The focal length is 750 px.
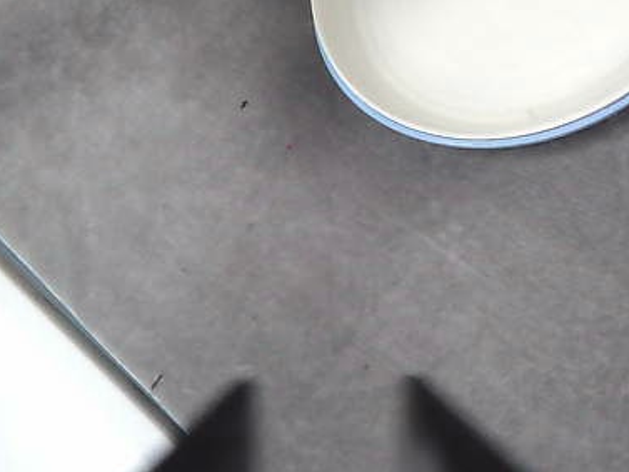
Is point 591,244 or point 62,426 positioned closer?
point 591,244

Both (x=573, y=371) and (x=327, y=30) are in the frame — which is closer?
(x=573, y=371)

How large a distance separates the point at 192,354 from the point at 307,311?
0.066 m

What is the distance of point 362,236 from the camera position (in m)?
0.368

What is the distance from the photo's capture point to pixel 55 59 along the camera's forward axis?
495 mm

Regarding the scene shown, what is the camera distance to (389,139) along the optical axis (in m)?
0.379

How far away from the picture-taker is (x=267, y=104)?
16.35 inches

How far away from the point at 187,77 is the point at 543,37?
0.670ft

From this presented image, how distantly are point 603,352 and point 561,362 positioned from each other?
0.056 feet

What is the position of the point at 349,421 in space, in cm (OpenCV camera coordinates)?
(1.6, 8.4, 34.2)

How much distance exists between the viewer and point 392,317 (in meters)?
0.349

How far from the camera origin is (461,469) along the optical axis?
0.090m

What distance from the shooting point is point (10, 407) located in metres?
0.418

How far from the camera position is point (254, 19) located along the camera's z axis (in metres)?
0.437

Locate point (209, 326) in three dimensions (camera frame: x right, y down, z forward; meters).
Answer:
(-0.054, 0.046, 0.387)

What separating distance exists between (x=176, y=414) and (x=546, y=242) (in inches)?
7.80

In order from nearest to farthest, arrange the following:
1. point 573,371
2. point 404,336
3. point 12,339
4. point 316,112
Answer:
point 573,371, point 404,336, point 316,112, point 12,339

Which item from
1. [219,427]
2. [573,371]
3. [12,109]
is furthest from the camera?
[12,109]

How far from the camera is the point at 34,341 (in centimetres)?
42.6

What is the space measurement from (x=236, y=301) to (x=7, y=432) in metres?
0.149

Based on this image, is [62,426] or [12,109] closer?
[62,426]

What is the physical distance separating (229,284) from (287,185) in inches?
2.35

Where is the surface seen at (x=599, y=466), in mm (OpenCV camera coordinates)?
(112, 90, 296)
